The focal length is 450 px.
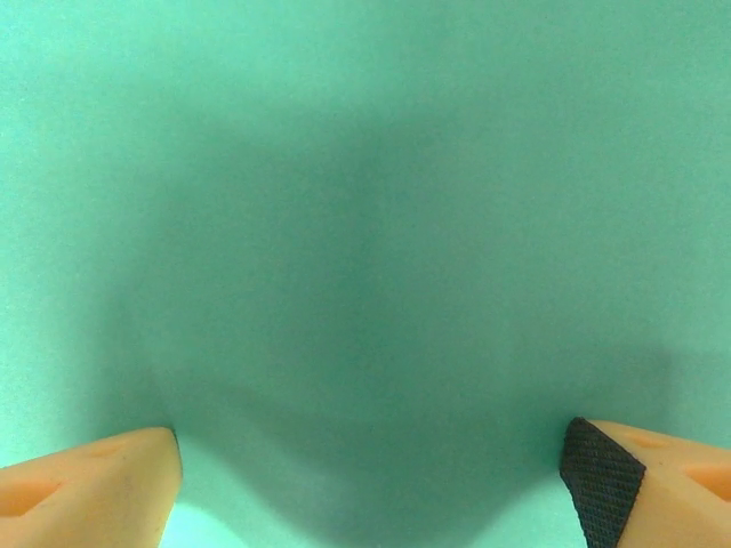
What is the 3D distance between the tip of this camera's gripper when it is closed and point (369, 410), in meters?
0.009

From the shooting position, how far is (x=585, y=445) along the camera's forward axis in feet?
0.279

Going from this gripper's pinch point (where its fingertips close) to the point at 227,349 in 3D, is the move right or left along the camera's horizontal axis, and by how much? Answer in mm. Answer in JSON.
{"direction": "left", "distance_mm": 29}

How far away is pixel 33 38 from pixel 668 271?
0.119 metres

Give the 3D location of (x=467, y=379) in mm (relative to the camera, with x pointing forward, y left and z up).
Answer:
(88, -20, -21)

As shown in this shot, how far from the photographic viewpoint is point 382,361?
0.285ft

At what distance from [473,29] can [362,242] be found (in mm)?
40

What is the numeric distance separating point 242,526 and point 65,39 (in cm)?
9.9

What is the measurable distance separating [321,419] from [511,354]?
0.040 meters

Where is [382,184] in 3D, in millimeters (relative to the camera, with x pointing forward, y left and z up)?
(79, -2, 16)

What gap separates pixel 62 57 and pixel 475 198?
0.244 ft

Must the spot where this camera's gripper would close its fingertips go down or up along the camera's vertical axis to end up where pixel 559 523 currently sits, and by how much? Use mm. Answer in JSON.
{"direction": "down", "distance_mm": 19}

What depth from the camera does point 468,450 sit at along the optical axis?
0.092m

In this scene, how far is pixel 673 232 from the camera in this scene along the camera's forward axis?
81mm

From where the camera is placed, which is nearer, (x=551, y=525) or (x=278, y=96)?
(x=278, y=96)

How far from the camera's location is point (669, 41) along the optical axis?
0.243 feet

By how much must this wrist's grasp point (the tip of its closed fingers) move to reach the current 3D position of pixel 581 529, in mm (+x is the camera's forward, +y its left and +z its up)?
(3, -45, -20)

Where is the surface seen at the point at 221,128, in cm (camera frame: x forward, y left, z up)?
(7.7, 2.6, 2.5)

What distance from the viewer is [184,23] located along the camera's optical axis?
7.3 cm

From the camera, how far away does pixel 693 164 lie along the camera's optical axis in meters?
0.079

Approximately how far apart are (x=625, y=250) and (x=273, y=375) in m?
0.071

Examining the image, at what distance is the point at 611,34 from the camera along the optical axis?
0.074m

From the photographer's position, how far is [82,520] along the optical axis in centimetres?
6.3
